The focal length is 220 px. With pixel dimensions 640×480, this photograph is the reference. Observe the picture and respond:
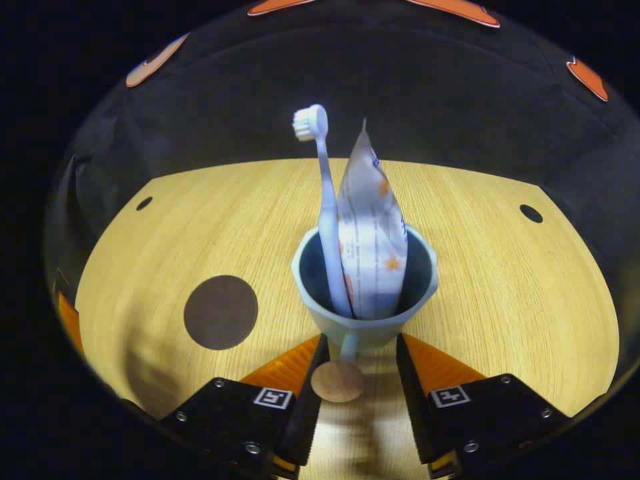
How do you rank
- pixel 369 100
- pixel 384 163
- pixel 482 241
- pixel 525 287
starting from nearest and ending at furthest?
pixel 525 287, pixel 482 241, pixel 369 100, pixel 384 163

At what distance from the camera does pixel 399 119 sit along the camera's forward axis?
317 millimetres

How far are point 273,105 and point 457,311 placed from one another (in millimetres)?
458

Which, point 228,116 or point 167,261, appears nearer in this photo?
point 167,261

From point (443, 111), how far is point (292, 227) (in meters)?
0.335

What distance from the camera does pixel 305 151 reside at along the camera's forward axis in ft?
1.380

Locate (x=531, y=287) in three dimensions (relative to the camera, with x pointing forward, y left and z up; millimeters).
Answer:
(159, -240, -56)

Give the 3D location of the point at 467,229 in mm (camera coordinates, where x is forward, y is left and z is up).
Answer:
(240, -190, 20)

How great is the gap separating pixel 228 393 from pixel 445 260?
239mm

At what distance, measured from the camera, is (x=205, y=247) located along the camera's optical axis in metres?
0.277

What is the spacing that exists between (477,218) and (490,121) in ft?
0.735

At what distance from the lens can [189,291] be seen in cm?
22.6

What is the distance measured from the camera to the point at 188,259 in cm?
26.4

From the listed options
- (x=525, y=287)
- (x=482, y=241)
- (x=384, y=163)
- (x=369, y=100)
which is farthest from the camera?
(x=384, y=163)

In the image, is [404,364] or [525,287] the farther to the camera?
[525,287]

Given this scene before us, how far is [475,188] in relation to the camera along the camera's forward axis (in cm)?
30.6

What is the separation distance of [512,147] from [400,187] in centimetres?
27.3

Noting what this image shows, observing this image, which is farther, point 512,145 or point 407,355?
point 512,145

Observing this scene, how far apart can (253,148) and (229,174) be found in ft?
0.269

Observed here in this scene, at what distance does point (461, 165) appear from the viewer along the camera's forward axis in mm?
357

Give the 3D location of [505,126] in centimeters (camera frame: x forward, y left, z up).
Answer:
(24.0, -31.7, 25.5)

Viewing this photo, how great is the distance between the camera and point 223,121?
1.222 ft

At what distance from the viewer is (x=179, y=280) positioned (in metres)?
0.241
